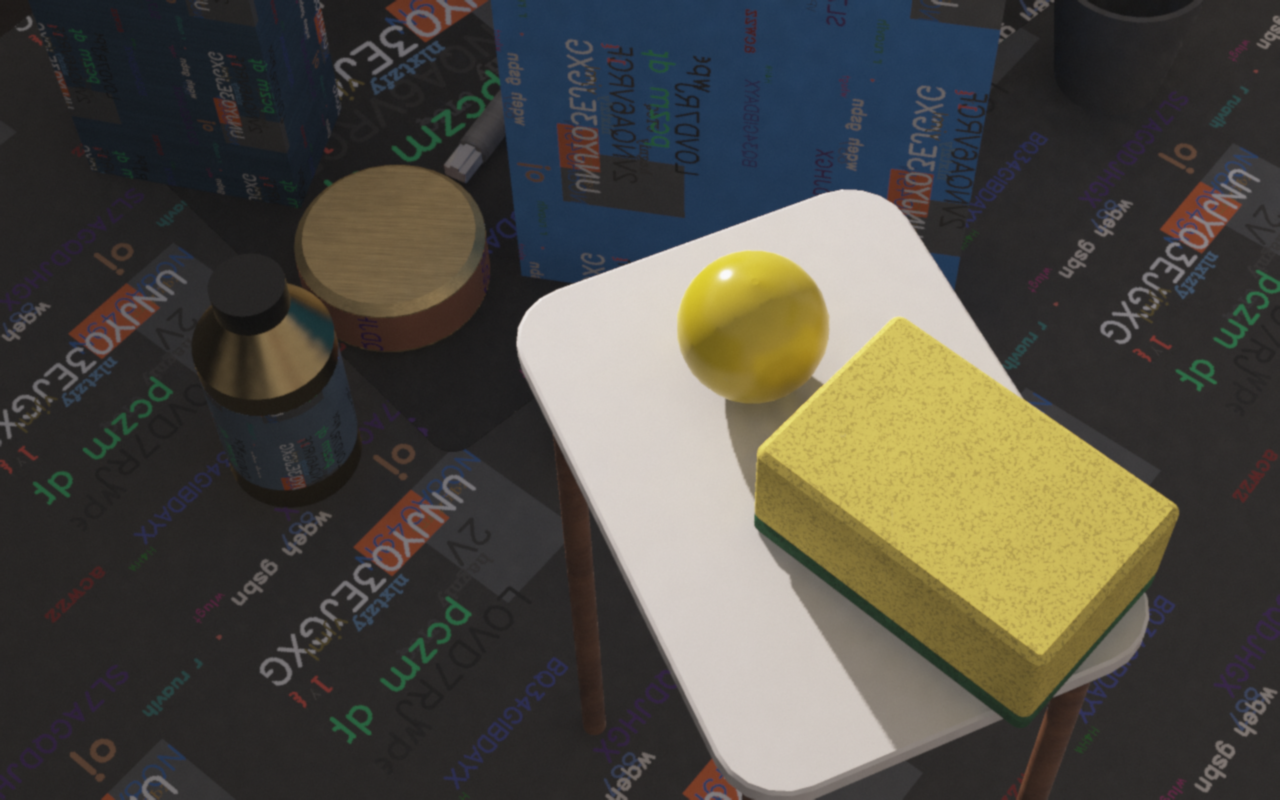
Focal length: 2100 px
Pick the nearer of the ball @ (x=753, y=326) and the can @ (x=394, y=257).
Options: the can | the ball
the ball
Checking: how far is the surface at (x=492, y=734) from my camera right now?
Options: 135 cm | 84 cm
84 cm
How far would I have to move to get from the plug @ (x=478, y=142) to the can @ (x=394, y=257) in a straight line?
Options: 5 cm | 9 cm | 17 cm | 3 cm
9 cm
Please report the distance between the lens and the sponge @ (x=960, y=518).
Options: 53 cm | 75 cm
53 cm
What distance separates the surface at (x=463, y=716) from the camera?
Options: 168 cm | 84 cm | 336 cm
84 cm
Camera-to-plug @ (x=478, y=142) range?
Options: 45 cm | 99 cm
99 cm
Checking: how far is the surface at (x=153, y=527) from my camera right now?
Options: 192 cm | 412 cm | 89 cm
89 cm
